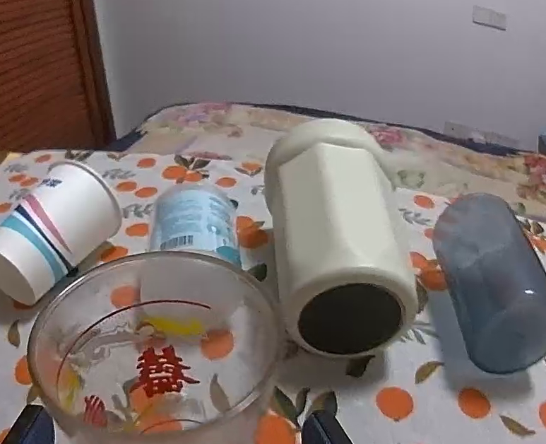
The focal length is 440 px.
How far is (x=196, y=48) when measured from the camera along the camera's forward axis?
209.9 cm

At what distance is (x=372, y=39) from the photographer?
6.323 feet

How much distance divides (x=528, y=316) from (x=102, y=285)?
0.20 metres

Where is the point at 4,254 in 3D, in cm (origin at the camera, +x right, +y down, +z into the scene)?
(-15.4, 1.4, 21.7)

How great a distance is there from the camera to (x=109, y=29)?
6.877ft

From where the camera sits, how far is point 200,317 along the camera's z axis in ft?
0.42

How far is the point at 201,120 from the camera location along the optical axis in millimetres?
1298

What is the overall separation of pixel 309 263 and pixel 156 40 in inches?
87.59

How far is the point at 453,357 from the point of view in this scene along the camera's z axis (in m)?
0.23

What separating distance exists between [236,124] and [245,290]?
3.968 ft

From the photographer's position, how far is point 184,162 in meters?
0.43

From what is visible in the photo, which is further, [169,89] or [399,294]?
[169,89]

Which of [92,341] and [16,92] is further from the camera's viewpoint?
[16,92]

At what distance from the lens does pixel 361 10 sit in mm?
1866

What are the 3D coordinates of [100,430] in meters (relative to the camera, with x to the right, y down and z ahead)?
(-0.035, 0.043, 0.077)

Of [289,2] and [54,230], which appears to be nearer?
[54,230]

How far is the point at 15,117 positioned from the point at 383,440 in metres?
1.06

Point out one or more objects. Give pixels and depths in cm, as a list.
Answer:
- blue-grey tumbler (497, 283): 21.2 cm
- blue label (197, 220): 23.7 cm
- striped paper cup (49, 237): 23.7 cm
- cream bottle (338, 248): 19.9 cm
